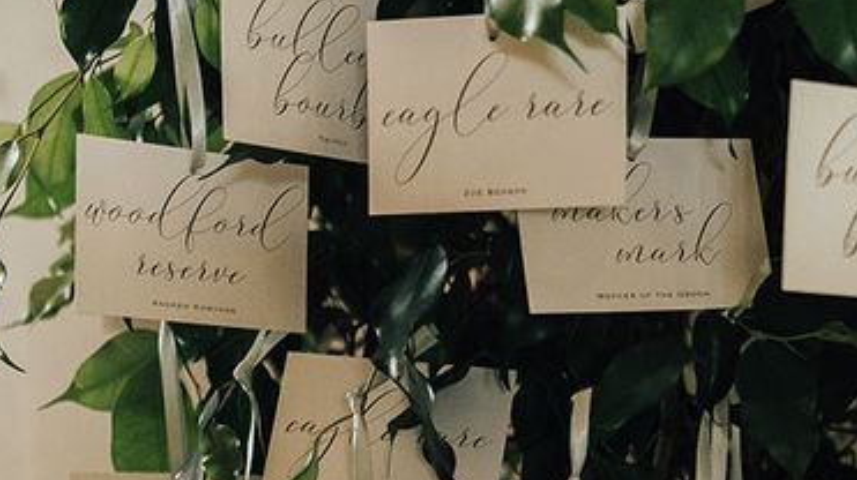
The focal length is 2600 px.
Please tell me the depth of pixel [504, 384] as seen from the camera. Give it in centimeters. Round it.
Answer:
114
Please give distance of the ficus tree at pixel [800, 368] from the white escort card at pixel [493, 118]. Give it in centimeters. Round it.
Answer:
16
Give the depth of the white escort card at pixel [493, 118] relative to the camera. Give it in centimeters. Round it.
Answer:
107
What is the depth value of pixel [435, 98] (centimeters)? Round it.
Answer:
107
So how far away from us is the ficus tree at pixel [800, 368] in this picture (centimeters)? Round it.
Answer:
108
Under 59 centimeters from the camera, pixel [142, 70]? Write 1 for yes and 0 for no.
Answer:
0
